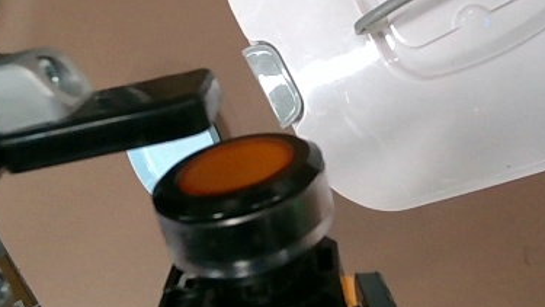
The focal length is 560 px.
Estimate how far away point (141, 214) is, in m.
0.855
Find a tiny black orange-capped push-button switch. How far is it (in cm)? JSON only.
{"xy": [237, 205], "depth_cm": 10.5}
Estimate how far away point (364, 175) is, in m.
0.394
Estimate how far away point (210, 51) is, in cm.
66.2
